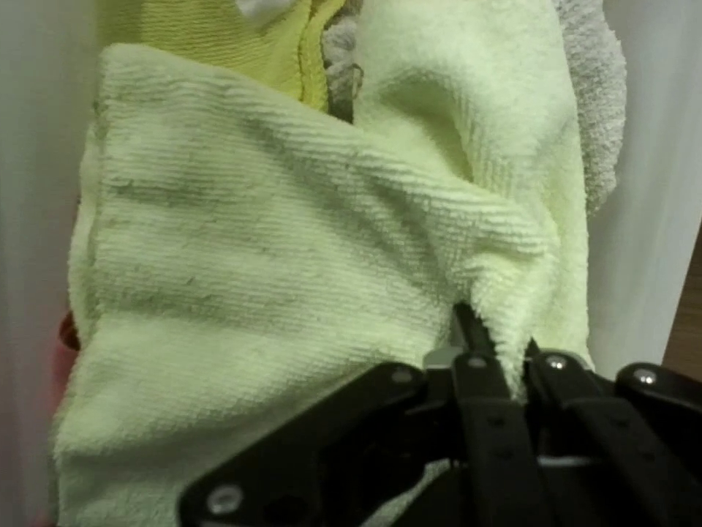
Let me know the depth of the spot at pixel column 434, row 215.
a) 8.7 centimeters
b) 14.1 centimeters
b) 14.1 centimeters
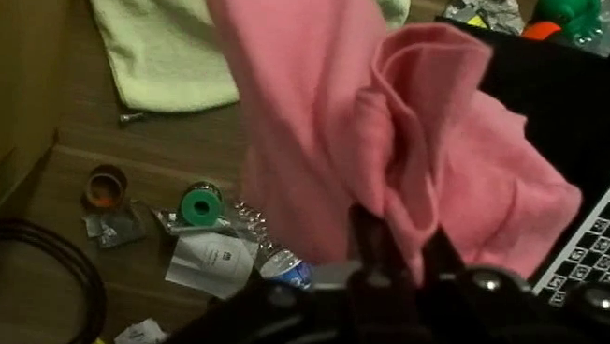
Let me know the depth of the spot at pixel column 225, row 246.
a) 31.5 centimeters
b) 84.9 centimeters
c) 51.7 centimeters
b) 84.9 centimeters
